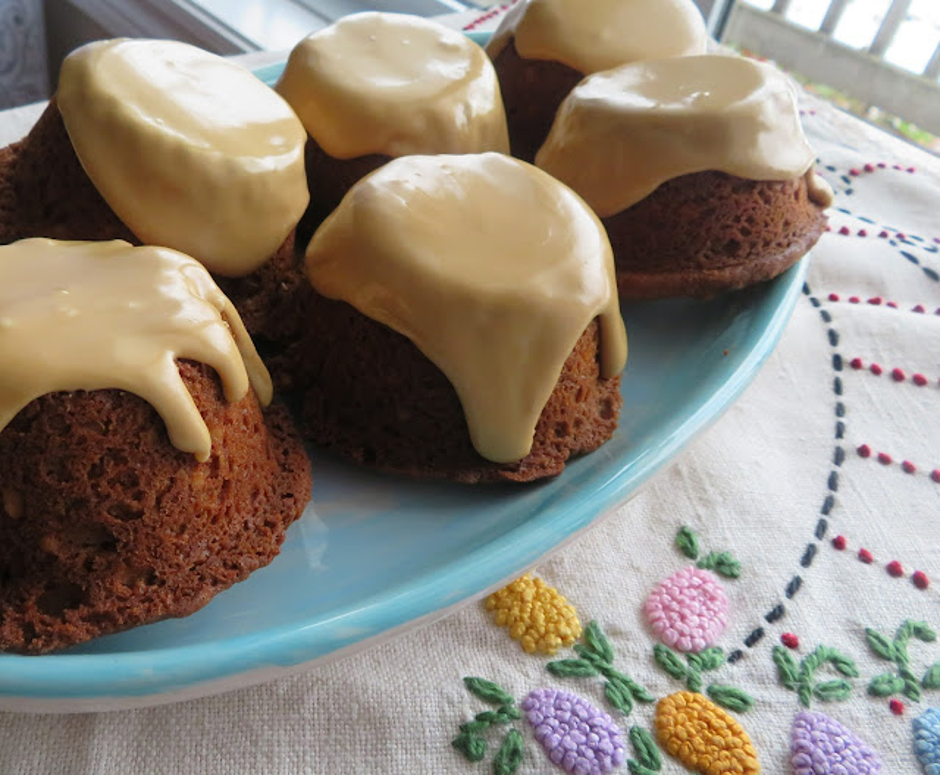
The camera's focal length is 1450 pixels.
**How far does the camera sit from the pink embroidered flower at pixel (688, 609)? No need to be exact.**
Depth: 319mm.

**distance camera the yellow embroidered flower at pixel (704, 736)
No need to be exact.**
Maybe 294mm.

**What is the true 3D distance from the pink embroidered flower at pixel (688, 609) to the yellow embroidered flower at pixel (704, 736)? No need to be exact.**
They're about 33mm apart.

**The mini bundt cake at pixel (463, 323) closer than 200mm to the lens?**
no

